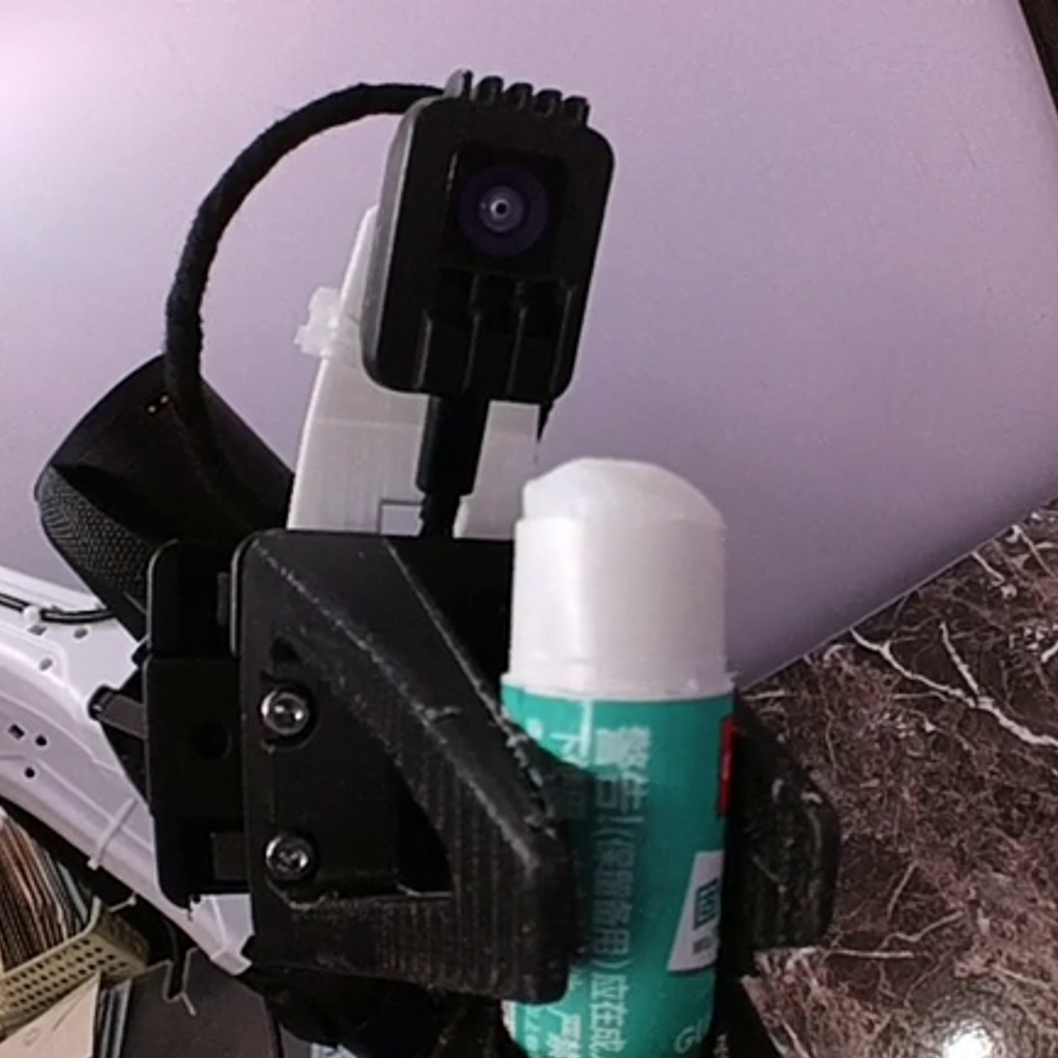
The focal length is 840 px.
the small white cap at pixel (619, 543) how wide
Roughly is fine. About 2 cm, judging by the image.
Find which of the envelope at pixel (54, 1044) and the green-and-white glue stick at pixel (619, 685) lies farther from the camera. My answer is the envelope.
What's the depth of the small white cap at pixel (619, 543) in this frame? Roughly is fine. I'd estimate 7 cm.
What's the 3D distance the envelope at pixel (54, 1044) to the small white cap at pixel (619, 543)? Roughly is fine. They're about 82 cm apart.
